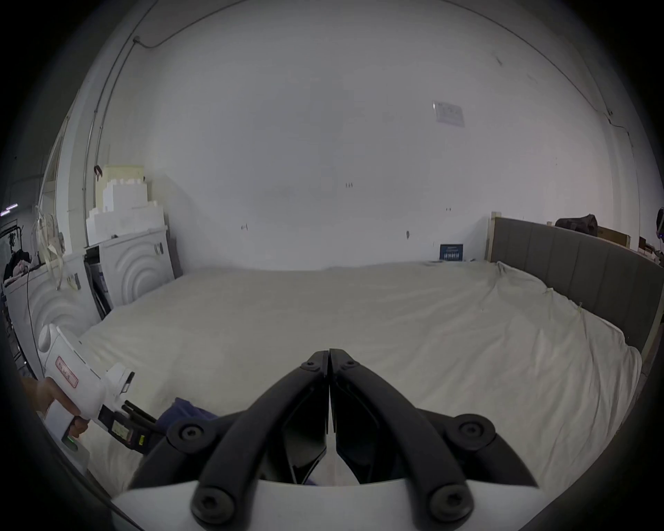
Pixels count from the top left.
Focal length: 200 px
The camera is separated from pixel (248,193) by 1069 millimeters.
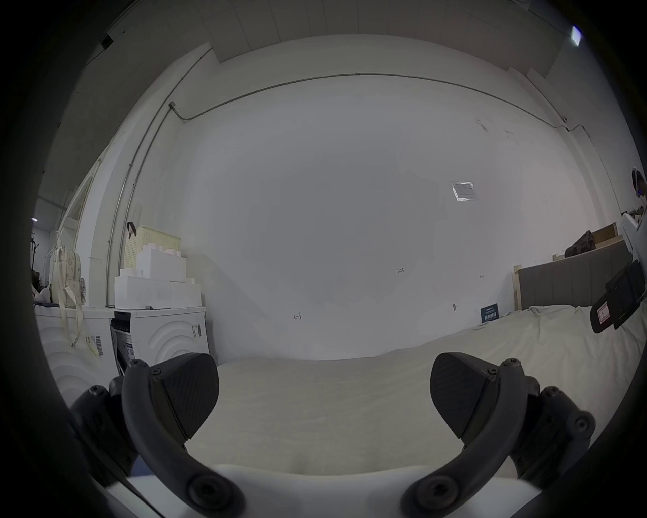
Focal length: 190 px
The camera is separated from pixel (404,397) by 464 millimeters.
